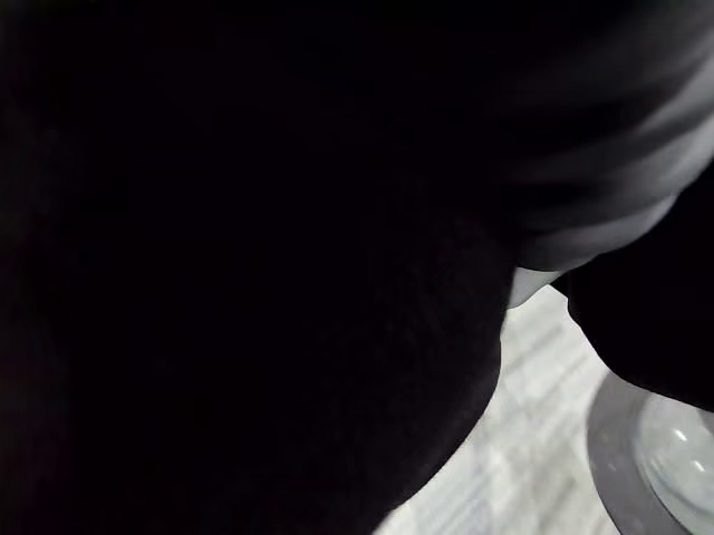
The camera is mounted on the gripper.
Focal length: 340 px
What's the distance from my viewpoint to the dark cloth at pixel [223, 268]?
It's about 5.9 cm away.
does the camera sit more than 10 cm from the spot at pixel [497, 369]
No.
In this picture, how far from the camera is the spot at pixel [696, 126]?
Roughly 6.2 cm.
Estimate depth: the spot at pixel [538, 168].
The depth is 6.9 cm.
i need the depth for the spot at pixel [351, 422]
It's 6.4 cm away.
